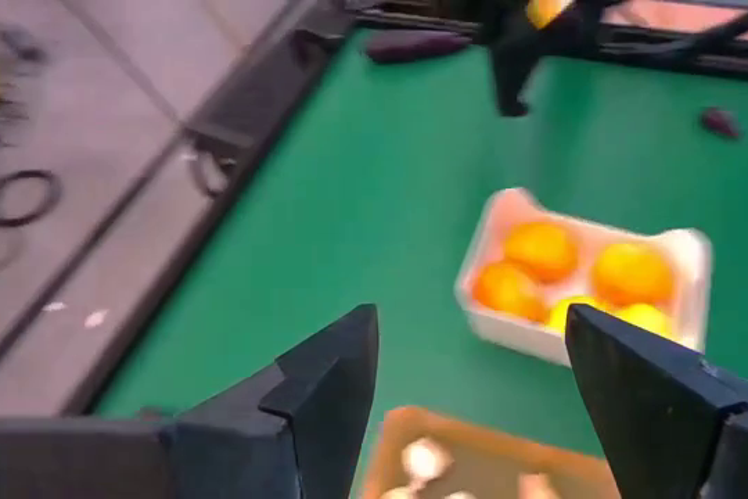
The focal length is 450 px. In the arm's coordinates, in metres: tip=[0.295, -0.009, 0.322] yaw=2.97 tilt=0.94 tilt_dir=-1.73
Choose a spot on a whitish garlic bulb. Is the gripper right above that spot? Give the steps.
Whitish garlic bulb: at (425, 458)
Going straight down, the gripper lands at: (455, 489)
Error right in the picture ≈ -0.025 m
Error up in the picture ≈ 0.020 m
Picture right, in the arm's axes = (cos(yaw), sin(yaw)) = (cos(2.97), sin(2.97)) = (-0.985, 0.171)
Picture up, in the arm's axes = (-sin(yaw), cos(yaw)) = (-0.171, -0.985)
Move = error right * picture right + error up * picture up = -0.025 * (-0.985, 0.171) + 0.020 * (-0.171, -0.985) = (0.021, -0.024) m
Target = tip + move = (0.295, -0.009) + (0.021, -0.024) = (0.316, -0.033) m
Distance to move = sqrt(0.021^2 + (-0.024)^2) = 0.032 m
Lined up (within 0.02 m)? 0.032 >= 0.02, so no
